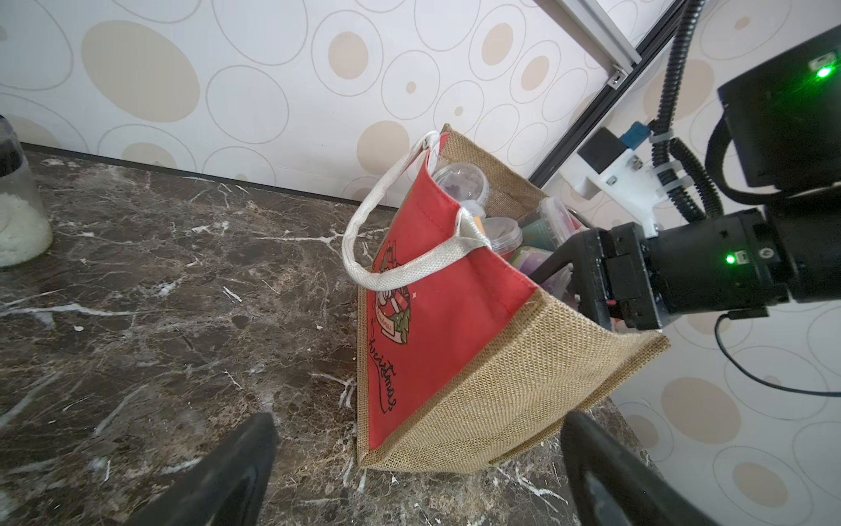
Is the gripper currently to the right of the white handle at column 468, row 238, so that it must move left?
no
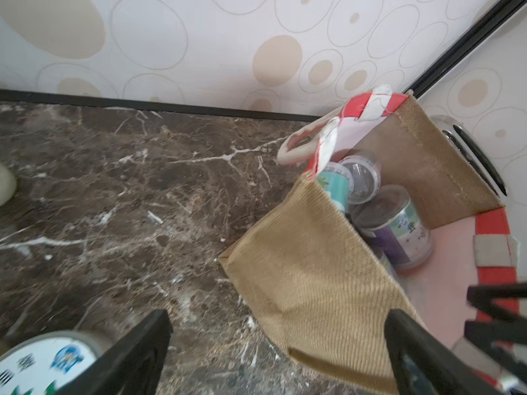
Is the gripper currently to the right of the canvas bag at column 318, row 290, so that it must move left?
no
